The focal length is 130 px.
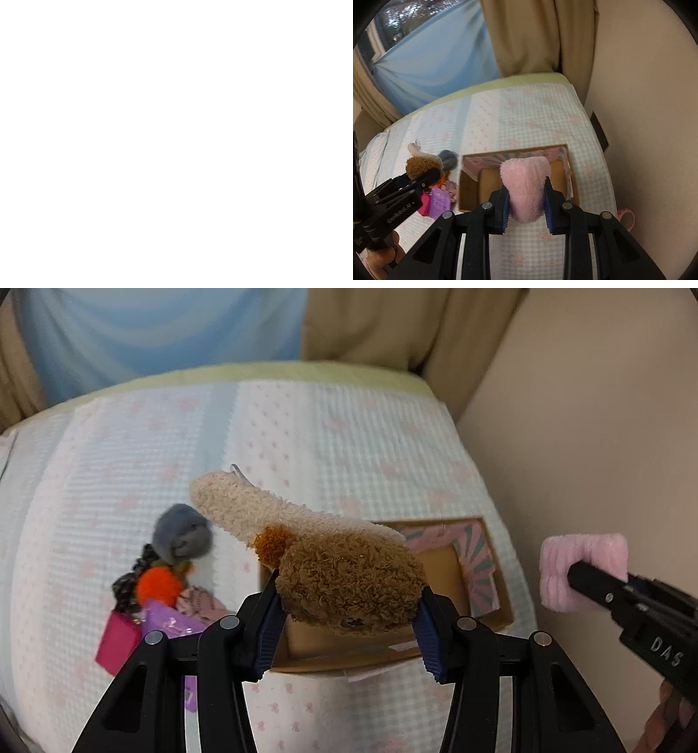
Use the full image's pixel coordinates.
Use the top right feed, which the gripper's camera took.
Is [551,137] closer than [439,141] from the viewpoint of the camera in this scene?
Yes

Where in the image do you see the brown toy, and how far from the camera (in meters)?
[422, 166], 0.126 meters

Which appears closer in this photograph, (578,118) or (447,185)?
(447,185)

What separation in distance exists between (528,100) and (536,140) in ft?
0.684

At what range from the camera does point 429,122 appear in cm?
62.0

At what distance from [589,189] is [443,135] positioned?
64.4 cm

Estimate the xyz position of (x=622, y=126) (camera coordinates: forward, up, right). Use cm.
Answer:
(45.0, 8.3, 40.3)

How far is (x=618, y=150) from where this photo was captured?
0.494 m

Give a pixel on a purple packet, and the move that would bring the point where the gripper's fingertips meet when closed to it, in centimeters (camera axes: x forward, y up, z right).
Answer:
(439, 202), offset (23.8, -16.2, -30.6)

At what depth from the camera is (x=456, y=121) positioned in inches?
22.52

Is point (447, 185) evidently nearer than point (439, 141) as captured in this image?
Yes

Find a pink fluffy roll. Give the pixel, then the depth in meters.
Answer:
(525,185), 0.099 meters

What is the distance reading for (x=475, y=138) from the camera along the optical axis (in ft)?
1.651

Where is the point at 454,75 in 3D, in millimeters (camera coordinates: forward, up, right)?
(781, 532, -530)

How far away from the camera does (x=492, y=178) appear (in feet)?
1.339

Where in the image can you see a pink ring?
[626, 217]

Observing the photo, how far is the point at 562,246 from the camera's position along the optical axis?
0.911ft

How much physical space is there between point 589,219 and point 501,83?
2.391ft

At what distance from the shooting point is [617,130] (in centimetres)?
49.1

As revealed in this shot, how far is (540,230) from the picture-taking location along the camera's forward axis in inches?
12.34

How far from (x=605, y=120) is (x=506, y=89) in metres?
0.523
